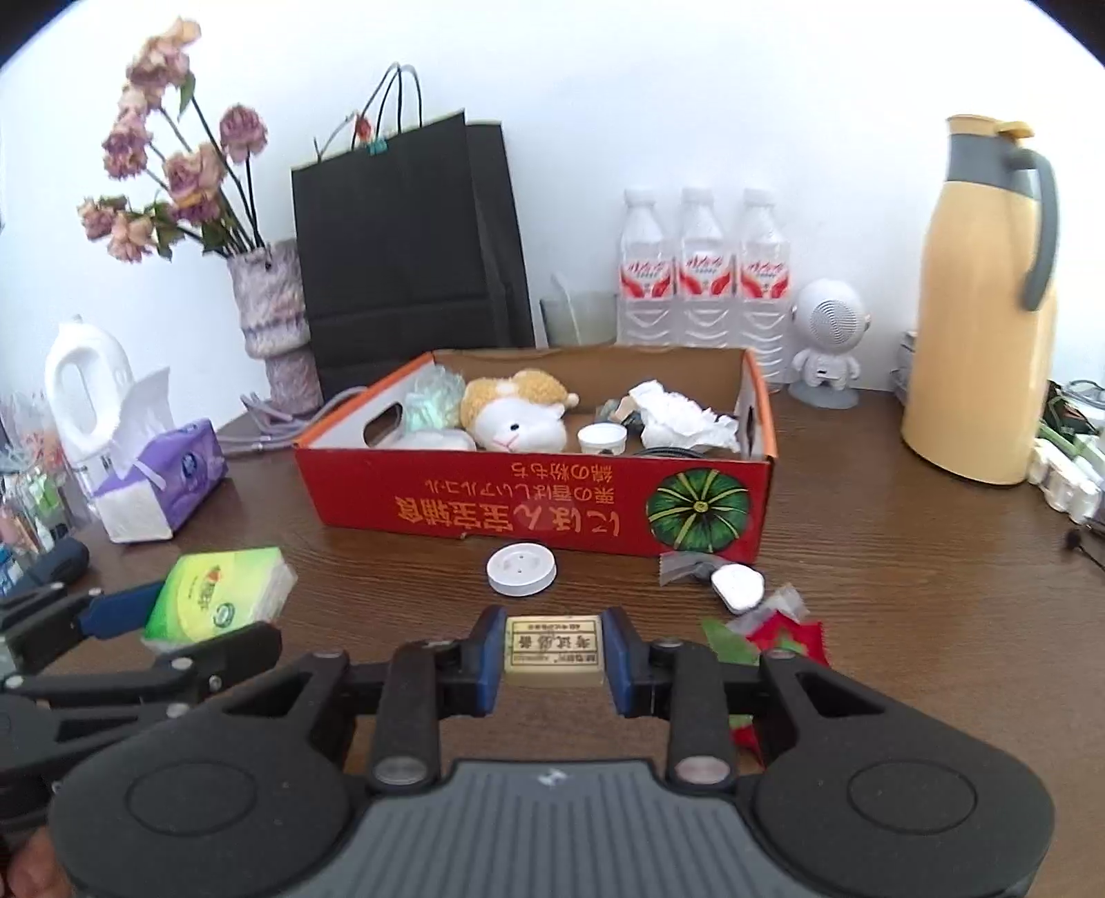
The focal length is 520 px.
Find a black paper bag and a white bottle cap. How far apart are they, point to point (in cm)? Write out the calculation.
Black paper bag: at (408, 238), depth ~ 47.0 cm
White bottle cap: at (519, 568), depth ~ 29.6 cm
Offset across the image ~ 33.7 cm
Depth offset = 47.0 - 29.6 = 17.4 cm
Distance = sqrt(offset across the image**2 + depth offset**2) = sqrt(33.7**2 + 17.4**2) = 37.9 cm
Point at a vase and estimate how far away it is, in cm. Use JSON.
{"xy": [266, 278], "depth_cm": 52.6}
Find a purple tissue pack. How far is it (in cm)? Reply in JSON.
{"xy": [143, 506], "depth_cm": 36.2}
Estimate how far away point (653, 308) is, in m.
0.503
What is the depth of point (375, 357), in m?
0.552
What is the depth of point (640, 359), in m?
0.461
